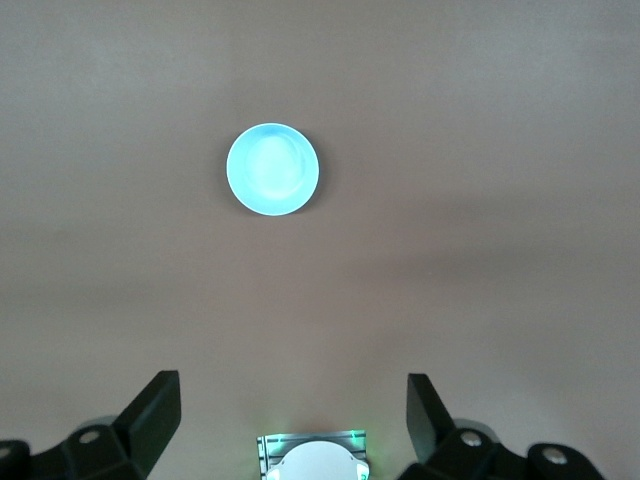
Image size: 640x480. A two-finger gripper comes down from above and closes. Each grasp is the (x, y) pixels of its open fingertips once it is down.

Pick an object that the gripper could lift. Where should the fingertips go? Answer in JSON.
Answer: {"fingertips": [[295, 180], [317, 194]]}

